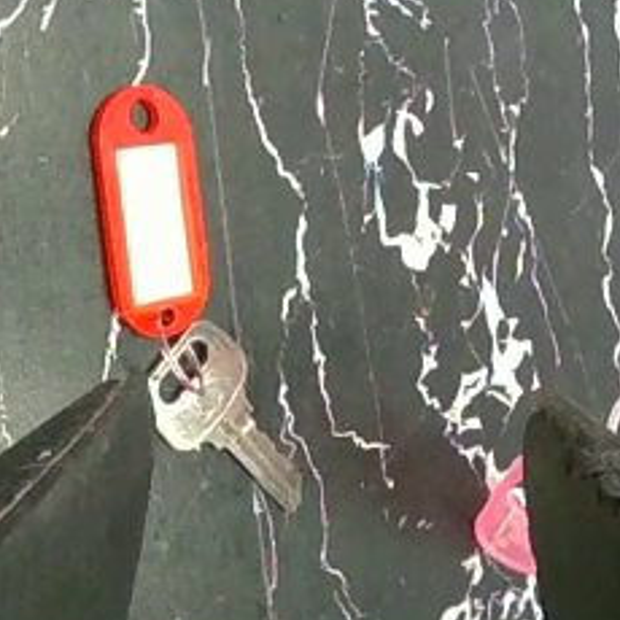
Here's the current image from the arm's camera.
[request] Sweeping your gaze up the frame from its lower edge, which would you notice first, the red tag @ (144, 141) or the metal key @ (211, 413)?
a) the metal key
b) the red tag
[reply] a
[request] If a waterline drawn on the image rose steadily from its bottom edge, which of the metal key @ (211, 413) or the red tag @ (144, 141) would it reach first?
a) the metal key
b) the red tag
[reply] a
